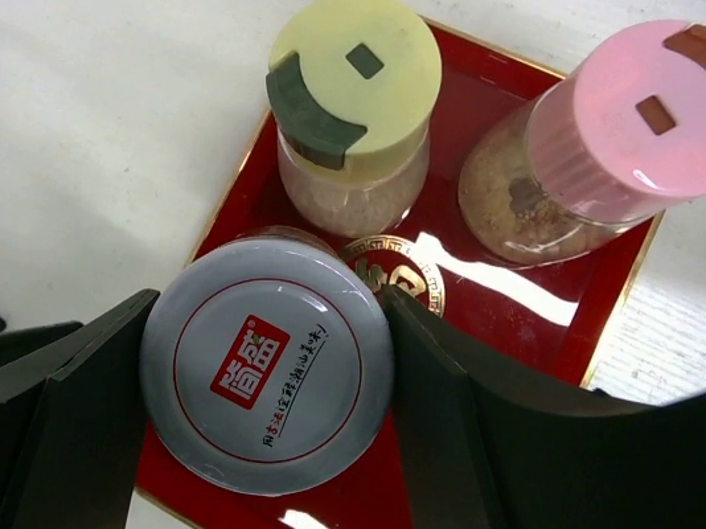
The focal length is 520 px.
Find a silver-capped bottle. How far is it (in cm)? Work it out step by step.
Position in the image: (266, 386)
Edge pixels: (177, 277), (357, 458)
Apparent span = sqrt((357 - 177)^2 + (458 - 277)^2) = 255 px
True span ≈ 5.9 cm
Distance = focal length * true span / apparent span = 520 * 5.9 / 255 = 12.0 cm
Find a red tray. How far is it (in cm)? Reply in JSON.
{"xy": [550, 307], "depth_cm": 22.4}
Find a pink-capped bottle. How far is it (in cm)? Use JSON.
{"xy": [623, 128], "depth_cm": 12.8}
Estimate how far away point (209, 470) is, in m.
0.121
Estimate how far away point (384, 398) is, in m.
0.118
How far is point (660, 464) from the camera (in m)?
0.040
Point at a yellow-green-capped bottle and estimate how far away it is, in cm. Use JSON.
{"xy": [354, 81], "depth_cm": 13.7}
